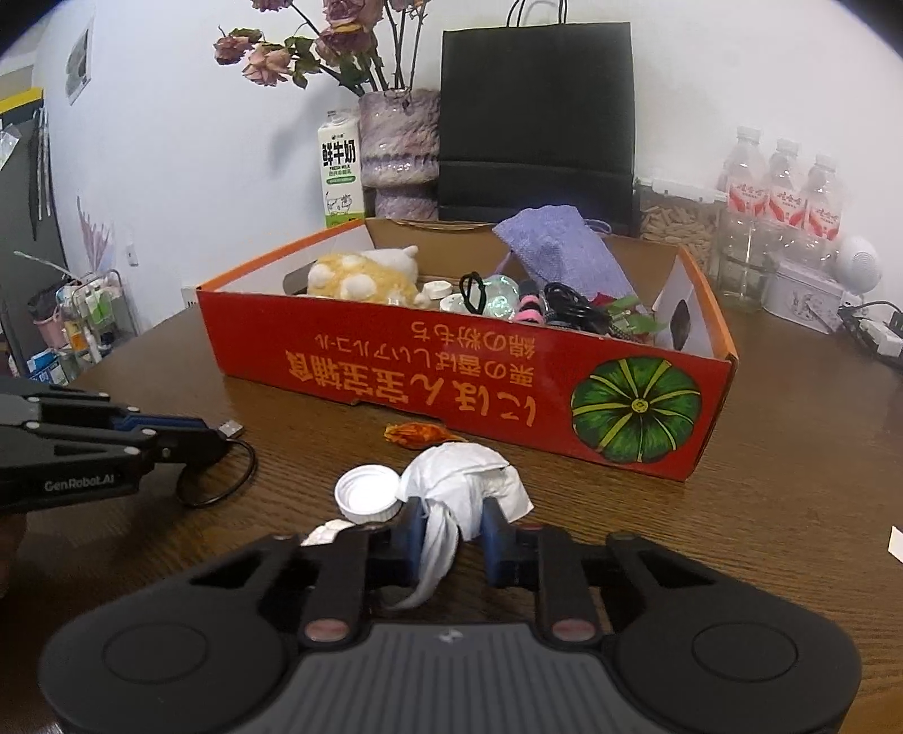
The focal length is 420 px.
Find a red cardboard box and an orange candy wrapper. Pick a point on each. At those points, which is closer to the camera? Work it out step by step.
Red cardboard box: at (571, 393), depth ≈ 18.4 cm
Orange candy wrapper: at (415, 437), depth ≈ 20.9 cm
Compare the depths: 18.4 < 20.9
Answer: red cardboard box
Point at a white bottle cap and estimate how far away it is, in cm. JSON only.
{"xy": [365, 490], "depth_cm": 18.3}
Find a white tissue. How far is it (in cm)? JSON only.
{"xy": [452, 477], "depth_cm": 13.4}
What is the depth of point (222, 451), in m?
0.212
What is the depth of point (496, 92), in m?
0.417
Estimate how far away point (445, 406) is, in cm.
21.9
